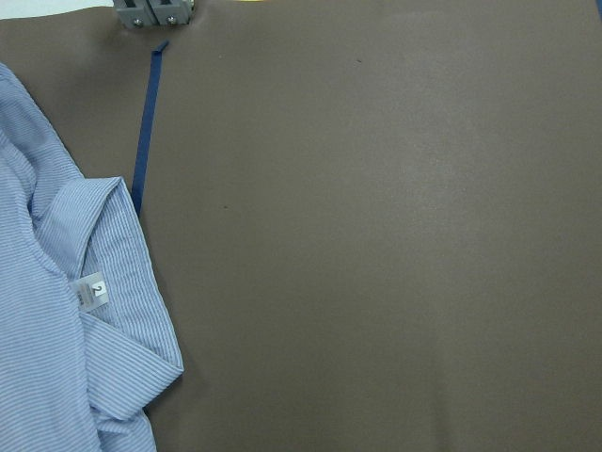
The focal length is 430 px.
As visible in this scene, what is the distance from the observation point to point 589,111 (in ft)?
1.13

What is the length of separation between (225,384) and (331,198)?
0.15 meters

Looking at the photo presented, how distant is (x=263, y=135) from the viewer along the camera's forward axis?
0.36 meters

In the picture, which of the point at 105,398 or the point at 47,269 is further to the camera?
the point at 47,269

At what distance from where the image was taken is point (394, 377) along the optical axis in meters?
0.29

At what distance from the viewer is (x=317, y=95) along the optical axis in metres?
0.37

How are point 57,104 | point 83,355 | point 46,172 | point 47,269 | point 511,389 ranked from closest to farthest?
point 511,389 → point 83,355 → point 47,269 → point 46,172 → point 57,104

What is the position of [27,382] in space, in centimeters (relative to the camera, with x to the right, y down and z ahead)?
(-19.2, 11.1, 30.4)

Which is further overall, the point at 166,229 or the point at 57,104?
the point at 57,104

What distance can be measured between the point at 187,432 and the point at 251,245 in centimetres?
13.4

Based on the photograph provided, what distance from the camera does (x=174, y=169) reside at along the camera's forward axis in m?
0.36

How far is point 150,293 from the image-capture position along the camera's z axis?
0.32 m

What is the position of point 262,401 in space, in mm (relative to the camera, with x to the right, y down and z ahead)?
(-26, 118, 290)

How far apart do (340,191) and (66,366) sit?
0.23 metres

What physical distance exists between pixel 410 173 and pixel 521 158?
8.6 cm

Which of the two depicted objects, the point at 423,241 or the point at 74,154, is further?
the point at 74,154

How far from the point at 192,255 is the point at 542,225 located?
26.0cm

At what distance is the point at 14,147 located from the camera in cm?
37.2

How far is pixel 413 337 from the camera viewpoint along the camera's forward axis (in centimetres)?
29.5

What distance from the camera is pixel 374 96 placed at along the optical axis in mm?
368

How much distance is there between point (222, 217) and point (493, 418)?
23.3 centimetres

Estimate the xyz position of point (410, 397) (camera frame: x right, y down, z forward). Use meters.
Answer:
(0.070, 0.112, 0.282)

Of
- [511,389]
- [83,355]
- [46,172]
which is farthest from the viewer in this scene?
[46,172]
